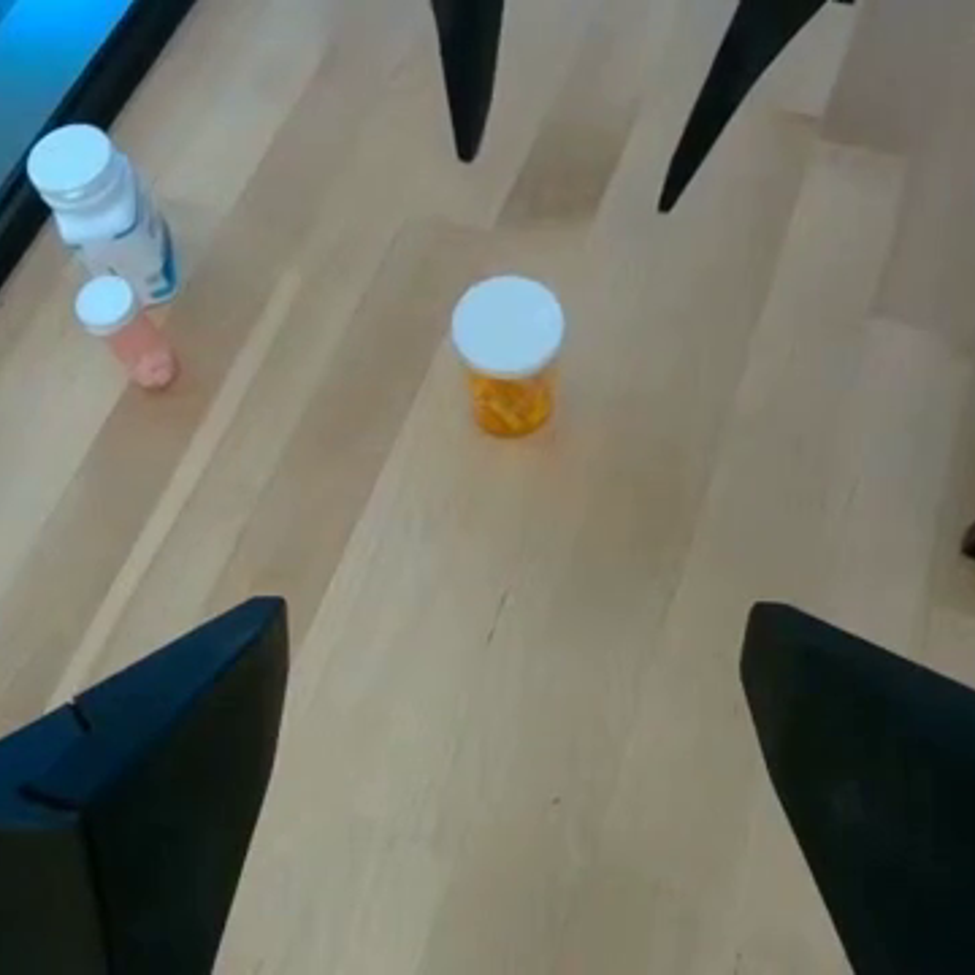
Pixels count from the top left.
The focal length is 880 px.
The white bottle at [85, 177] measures 43 millimeters across.
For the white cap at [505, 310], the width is 44 millimeters.
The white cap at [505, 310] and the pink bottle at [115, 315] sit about 170 millimeters from each other.
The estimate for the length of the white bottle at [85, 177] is 88 millimeters.
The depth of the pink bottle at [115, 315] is 381 millimeters.
